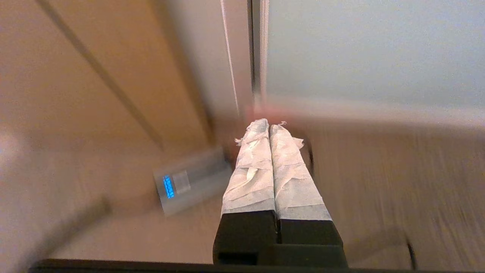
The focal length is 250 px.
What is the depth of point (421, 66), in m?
0.56
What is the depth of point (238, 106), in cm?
74.4
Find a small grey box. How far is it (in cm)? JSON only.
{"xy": [191, 182], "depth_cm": 68.1}
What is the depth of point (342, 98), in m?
0.71
